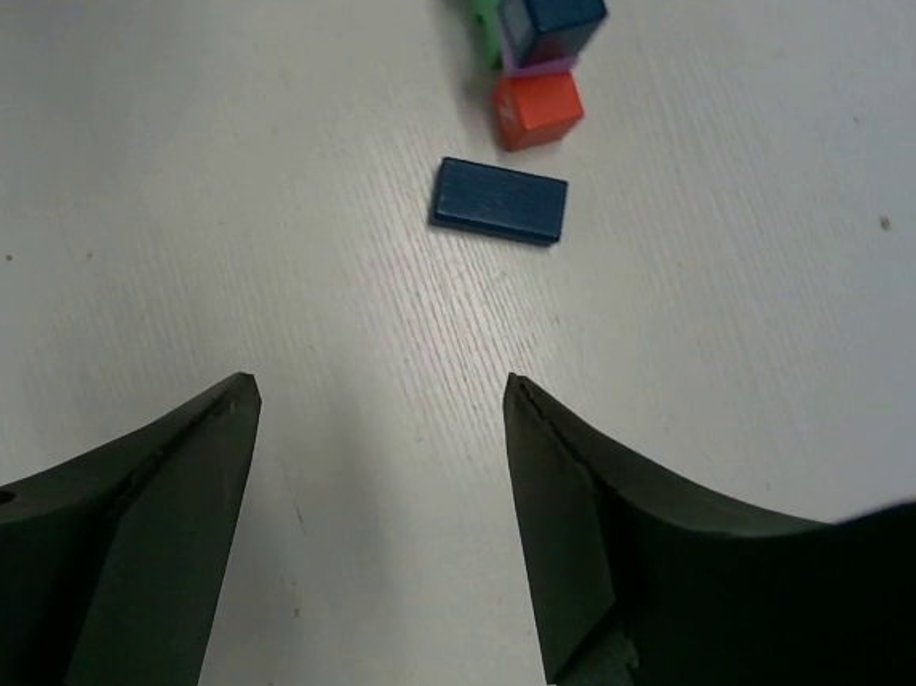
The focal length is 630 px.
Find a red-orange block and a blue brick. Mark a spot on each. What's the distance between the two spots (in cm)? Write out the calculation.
Red-orange block: pixel (539, 107), depth ≈ 27.4 cm
Blue brick: pixel (493, 200), depth ≈ 28.6 cm
Difference in the image plane ≈ 4.3 cm
Depth difference = 28.6 - 27.4 = 1.2 cm
Straight-line distance = sqrt(difference in the image plane^2 + depth difference^2) = sqrt(4.3^2 + 1.2^2) = 4.5 cm
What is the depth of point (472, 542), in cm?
28.7
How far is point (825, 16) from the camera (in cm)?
32.3
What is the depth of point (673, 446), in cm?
29.9
